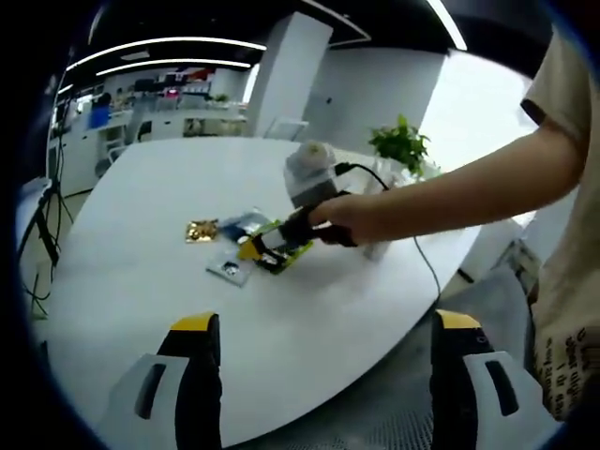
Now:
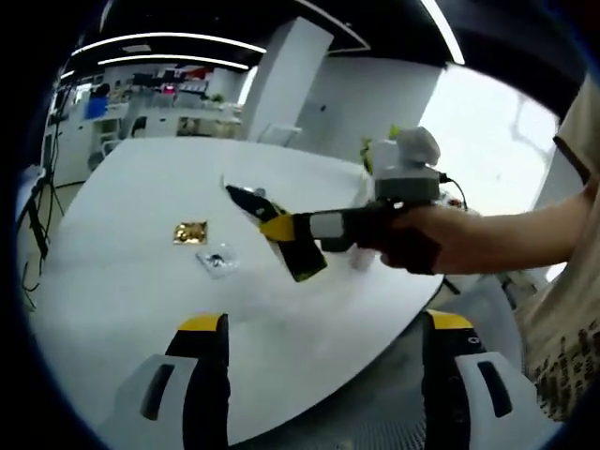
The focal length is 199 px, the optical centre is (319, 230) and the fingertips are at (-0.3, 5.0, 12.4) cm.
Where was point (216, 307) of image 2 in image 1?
[223, 307]
